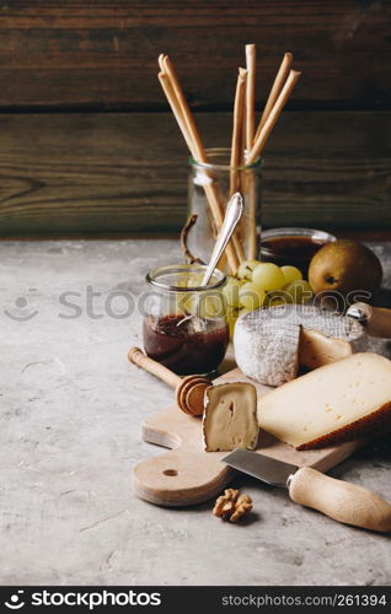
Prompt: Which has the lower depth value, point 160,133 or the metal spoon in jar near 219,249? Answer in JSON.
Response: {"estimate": "metal spoon in jar near 219,249"}

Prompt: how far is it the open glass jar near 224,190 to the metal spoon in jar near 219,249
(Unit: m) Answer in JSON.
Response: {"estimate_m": 0.12}

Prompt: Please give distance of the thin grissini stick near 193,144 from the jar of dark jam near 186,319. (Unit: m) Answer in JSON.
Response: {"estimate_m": 0.21}

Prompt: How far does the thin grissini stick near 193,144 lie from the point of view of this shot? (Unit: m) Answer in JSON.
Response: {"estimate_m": 1.20}

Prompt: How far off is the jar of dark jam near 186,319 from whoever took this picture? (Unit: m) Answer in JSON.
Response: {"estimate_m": 1.07}

